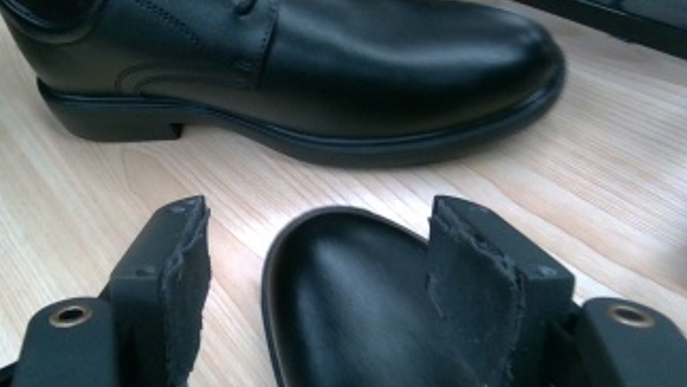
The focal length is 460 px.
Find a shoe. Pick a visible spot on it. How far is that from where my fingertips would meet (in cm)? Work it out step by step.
Where the fingertips would meet: at (318, 232), depth: about 11.2 cm
Shoe: at (366, 77), depth: about 20.1 cm
Forward = object depth - fingertip depth = 20.1 - 11.2 = 8.9 cm
Right of the fingertips: about 2.8 cm
Down from the fingertips: about -6.2 cm
Total distance = sqrt(forward^2 + right^2 + down^2) = sqrt(8.9^2 + 2.8^2 + (-6.2)^2) = 11.2 cm
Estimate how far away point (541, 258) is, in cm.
7.5
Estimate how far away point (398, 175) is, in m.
0.229
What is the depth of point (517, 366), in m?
0.074
